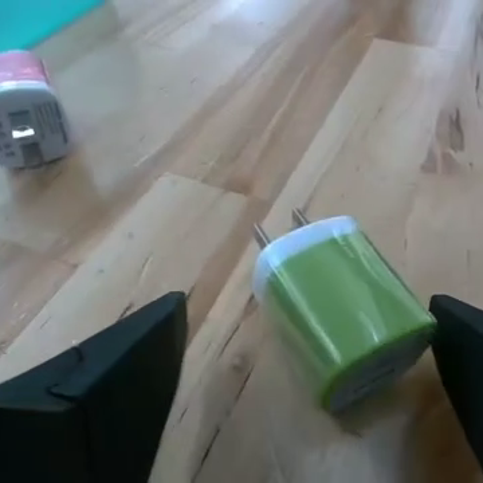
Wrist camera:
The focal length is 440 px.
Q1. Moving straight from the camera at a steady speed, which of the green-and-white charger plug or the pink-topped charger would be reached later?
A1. the pink-topped charger

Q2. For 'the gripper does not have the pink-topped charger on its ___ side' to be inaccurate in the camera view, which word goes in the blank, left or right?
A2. left

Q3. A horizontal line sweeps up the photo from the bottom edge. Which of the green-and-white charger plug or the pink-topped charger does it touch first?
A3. the green-and-white charger plug

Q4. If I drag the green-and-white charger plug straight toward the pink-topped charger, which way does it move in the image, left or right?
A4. left

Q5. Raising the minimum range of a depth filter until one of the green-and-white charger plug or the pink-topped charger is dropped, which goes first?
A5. the green-and-white charger plug

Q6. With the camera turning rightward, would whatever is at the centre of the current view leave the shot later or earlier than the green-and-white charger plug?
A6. earlier

